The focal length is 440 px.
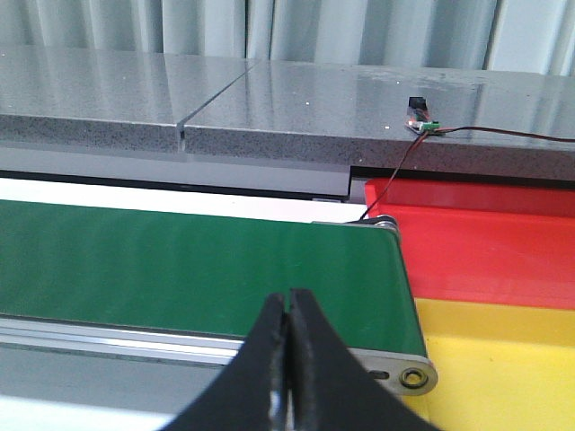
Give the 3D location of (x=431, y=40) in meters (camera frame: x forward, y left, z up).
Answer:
(1.196, -0.394, 0.441)

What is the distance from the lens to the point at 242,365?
0.08 meters

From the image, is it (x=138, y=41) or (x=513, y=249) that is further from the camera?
(x=138, y=41)

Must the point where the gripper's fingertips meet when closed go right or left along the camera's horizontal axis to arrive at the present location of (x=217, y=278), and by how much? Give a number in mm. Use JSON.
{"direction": "left", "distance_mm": 51}

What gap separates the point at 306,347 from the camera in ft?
0.28

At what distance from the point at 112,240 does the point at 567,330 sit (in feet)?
1.23

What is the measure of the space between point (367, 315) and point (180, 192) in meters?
0.39

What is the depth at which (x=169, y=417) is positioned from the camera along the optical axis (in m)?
0.30

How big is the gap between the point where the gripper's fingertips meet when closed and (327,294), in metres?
0.20

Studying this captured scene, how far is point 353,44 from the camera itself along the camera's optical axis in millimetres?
1211

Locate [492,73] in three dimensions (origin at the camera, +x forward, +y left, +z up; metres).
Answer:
(1.064, -0.496, 0.315)

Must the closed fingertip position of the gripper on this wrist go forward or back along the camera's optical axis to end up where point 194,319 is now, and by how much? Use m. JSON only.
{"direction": "forward", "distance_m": 0.162}

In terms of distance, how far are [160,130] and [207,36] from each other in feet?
2.48

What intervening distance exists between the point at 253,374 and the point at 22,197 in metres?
0.60

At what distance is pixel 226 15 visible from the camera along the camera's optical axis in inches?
46.56

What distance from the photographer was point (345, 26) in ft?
3.93

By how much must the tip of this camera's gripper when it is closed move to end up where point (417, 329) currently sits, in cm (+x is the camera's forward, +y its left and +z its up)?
(16.2, -8.0, -4.6)

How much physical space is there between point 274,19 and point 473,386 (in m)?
1.08

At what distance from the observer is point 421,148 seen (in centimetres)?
54.3

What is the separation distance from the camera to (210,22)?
1.21 m

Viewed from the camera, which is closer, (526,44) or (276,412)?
(276,412)

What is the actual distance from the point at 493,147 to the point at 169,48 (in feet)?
3.23

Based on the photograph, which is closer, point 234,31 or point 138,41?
point 234,31

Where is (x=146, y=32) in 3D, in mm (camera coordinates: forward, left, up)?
(1241, 384, 480)

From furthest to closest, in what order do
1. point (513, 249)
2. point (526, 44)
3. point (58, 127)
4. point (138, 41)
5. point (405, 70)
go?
point (138, 41)
point (526, 44)
point (405, 70)
point (58, 127)
point (513, 249)

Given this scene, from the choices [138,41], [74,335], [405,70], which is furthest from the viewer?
[138,41]

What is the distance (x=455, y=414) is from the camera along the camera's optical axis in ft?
0.99
